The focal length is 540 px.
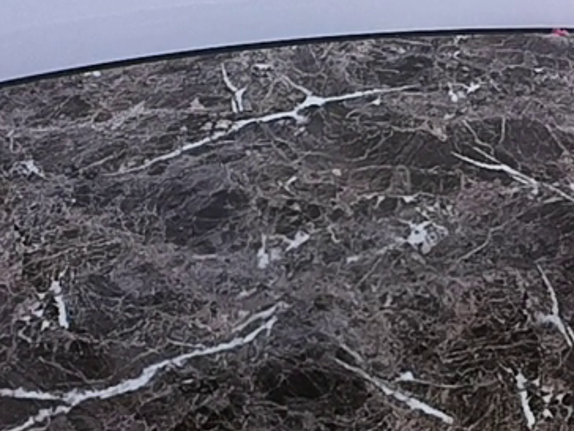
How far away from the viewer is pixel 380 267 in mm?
378

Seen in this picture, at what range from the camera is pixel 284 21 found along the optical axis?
53.7 centimetres

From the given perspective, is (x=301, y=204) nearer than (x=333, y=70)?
Yes

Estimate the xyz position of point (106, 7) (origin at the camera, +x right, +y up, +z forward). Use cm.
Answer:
(-18.0, 19.8, 48.1)

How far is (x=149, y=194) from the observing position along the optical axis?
16.20 inches

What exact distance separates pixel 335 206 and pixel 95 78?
0.877 feet

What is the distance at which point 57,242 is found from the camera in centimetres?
38.3

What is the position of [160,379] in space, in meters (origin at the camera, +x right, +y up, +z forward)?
(-0.081, -0.103, 0.326)

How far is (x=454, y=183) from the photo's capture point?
0.426m

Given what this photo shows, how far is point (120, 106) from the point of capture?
1.537 ft

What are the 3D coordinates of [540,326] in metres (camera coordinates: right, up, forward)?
(0.178, -0.080, 0.350)

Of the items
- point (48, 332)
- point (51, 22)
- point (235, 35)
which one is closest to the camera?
point (48, 332)

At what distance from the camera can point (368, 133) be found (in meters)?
0.455

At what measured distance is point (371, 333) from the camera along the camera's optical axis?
34.8 cm

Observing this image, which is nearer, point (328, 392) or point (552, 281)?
point (328, 392)

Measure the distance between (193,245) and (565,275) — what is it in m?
0.281

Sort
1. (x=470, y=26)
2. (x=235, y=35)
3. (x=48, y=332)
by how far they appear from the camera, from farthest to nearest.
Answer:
(x=470, y=26) → (x=235, y=35) → (x=48, y=332)

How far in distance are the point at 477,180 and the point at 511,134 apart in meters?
0.075

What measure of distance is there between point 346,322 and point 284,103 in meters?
0.214

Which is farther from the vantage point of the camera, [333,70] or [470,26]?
[470,26]

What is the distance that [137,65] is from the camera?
503 mm

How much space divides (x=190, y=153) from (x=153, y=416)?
212mm

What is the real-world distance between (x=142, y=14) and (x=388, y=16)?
261 mm
